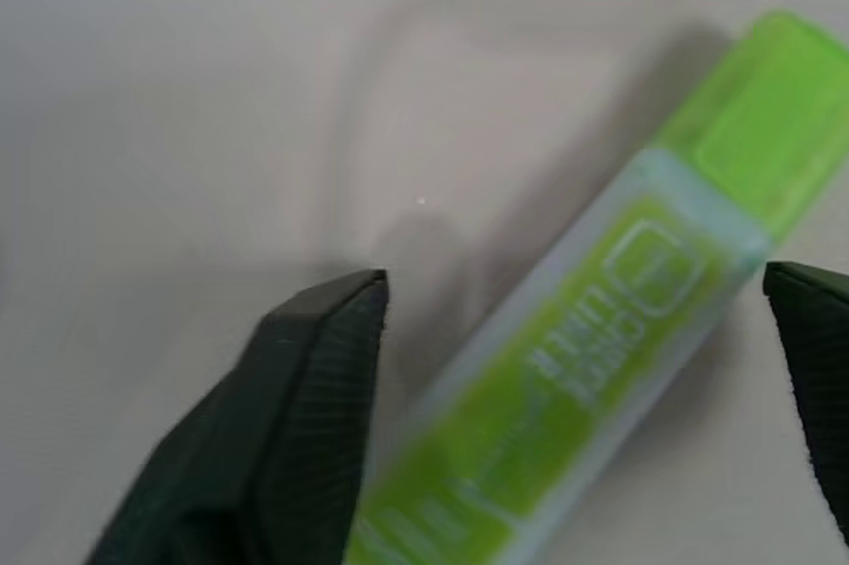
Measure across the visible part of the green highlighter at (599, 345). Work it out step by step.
Actual size ≈ 2.5 cm
Edge pixels: (522, 284), (660, 394)
Size in the image = √((660 − 522)² + (394 − 284)²) = 176 px
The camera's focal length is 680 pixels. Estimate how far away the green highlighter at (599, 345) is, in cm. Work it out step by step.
Distance = focal length × actual size / size in the image = 680 × 2.5 / 176 = 9.7 cm
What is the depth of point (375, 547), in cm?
8.8
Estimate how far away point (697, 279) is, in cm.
9.6
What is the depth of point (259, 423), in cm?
6.2
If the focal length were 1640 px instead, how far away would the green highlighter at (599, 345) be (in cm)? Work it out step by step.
Distance = focal length × actual size / size in the image = 1640 × 2.5 / 176 = 23.3 cm
